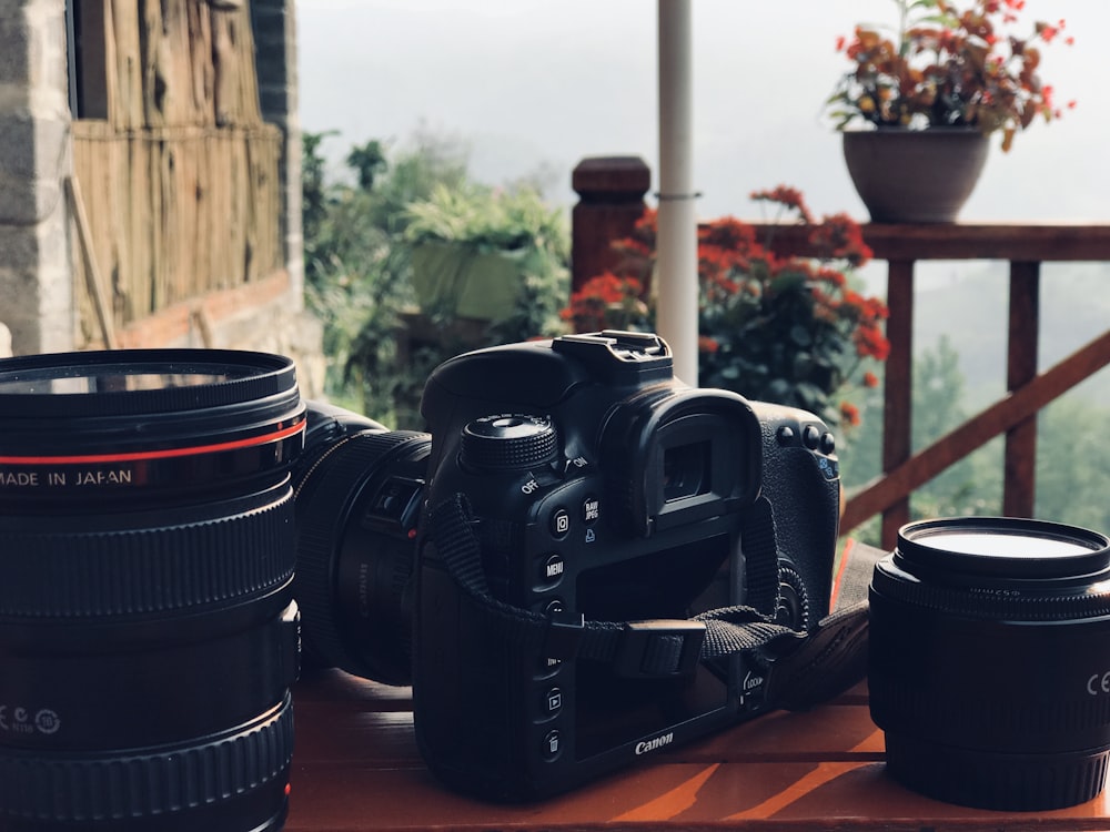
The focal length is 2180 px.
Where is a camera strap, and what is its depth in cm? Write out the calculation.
Pixel: (677, 640)
Edges: (454, 580), (864, 657)
Apparent size = √((864 - 454)² + (657 - 580)²) = 417 px
Physical size ≈ 10.1 cm
Depth = focal length · physical size / apparent size = 2180 · 10.1 / 417 = 52.8 cm
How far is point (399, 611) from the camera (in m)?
0.563
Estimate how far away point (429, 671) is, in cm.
53.4
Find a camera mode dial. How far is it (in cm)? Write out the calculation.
Pixel: (508, 443)
Edges: (460, 448), (556, 438)
Apparent size = √((556 - 460)² + (448 - 438)²) = 97 px
Physical size ≈ 2.3 cm
Depth = focal length · physical size / apparent size = 2180 · 2.3 / 97 = 51.7 cm
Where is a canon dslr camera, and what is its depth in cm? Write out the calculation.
Pixel: (603, 558)
Edges: (456, 784), (706, 392)
Apparent size = √((706 - 456)² + (784 - 392)²) = 465 px
Physical size ≈ 11.4 cm
Depth = focal length · physical size / apparent size = 2180 · 11.4 / 465 = 53.4 cm
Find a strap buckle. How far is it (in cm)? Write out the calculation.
Pixel: (658, 649)
Edges: (613, 658), (704, 639)
Apparent size = √((704 - 613)² + (658 - 639)²) = 93 px
Physical size ≈ 2.2 cm
Depth = focal length · physical size / apparent size = 2180 · 2.2 / 93 = 51.6 cm
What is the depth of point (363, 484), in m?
0.583
